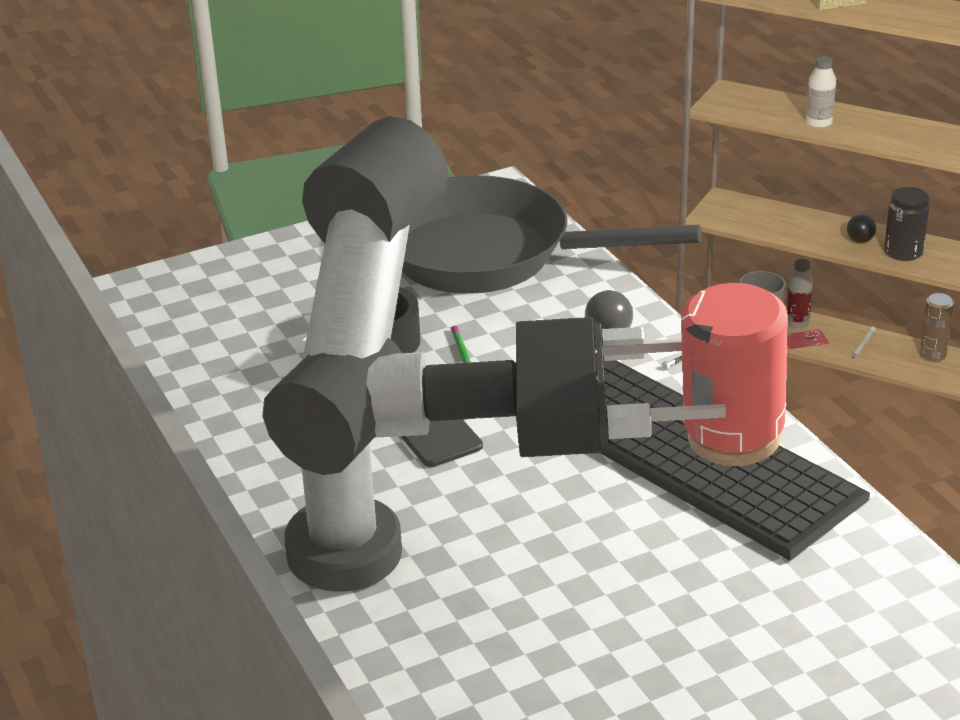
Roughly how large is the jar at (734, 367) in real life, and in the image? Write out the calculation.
Physical size ≈ 14.7 cm
Edge pixels: (734, 283), (734, 465)
Apparent size = 465 - 283 = 182 px
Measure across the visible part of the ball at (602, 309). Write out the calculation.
Physical size ≈ 5.4 cm
Edge pixels: (584, 311), (631, 308)
Apparent size = sqrt((631 - 584)^2 + (311 - 308)^2) = 47 px
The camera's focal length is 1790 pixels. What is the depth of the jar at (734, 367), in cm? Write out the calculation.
Depth = focal length * physical size / apparent size = 1790 * 14.7 / 182 = 144.6 cm
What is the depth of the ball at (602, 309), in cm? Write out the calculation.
Depth = focal length * physical size / apparent size = 1790 * 5.4 / 47 = 205.7 cm
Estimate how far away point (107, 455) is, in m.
1.83
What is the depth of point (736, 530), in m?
1.77
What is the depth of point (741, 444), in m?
1.42
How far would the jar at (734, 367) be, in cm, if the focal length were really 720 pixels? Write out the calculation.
Depth = focal length * physical size / apparent size = 720 * 14.7 / 182 = 58.2 cm
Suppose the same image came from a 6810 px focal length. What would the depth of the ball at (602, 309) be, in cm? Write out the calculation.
Depth = focal length * physical size / apparent size = 6810 * 5.4 / 47 = 782.4 cm
